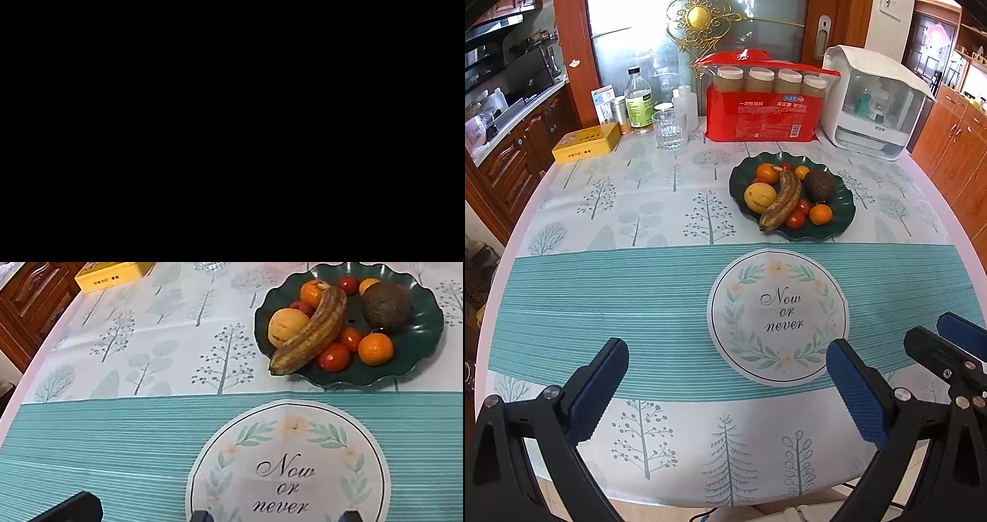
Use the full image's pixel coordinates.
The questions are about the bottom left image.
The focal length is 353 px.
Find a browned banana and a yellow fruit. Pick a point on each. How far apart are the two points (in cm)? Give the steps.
Browned banana: at (312, 331), depth ≈ 36.7 cm
Yellow fruit: at (284, 326), depth ≈ 39.2 cm
Gap across the image ≈ 3.1 cm
Depth gap = 39.2 - 36.7 = 2.5 cm
Total distance = √(gap across the image² + depth gap²) = √(3.1² + 2.5²) = 4.0 cm
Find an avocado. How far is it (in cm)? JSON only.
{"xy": [385, 306], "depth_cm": 37.3}
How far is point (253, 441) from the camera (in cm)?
37.6
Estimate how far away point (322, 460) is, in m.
0.348
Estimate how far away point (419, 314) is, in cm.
40.8
